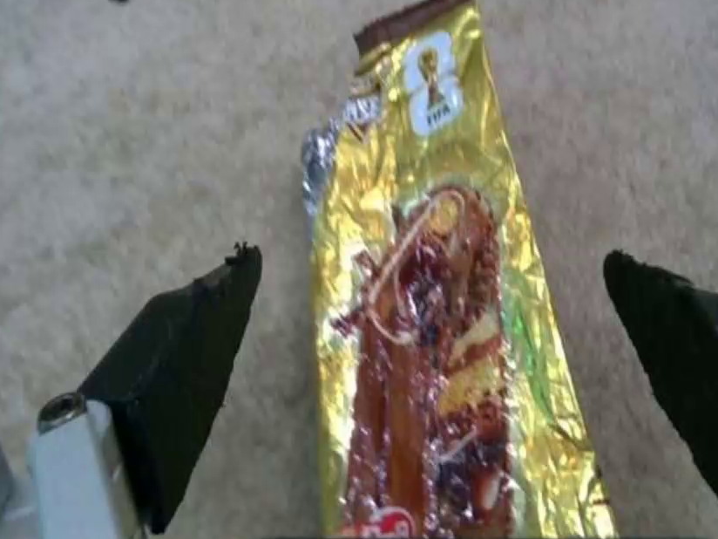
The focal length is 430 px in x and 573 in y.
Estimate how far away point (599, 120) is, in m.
0.19
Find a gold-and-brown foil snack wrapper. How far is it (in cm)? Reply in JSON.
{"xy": [454, 433], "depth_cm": 11.9}
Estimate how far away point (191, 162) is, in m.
0.19
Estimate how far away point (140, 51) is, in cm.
21.7
